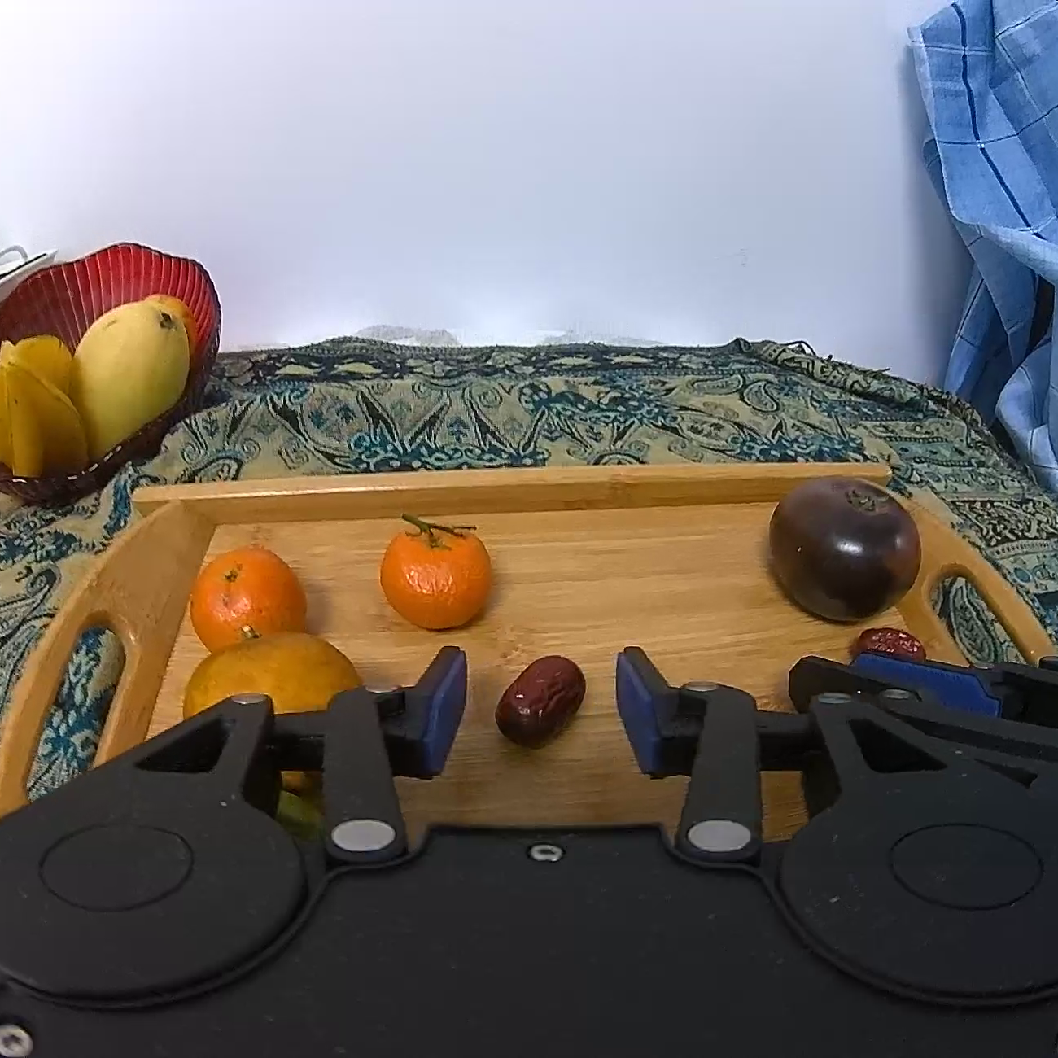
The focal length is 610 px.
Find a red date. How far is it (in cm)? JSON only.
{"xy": [545, 696], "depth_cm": 17.8}
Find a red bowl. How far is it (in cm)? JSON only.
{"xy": [61, 299], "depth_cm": 34.7}
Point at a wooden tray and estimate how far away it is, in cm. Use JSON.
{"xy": [609, 560], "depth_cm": 25.3}
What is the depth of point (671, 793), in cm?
17.1
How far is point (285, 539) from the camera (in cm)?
25.2
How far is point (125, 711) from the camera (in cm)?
16.6
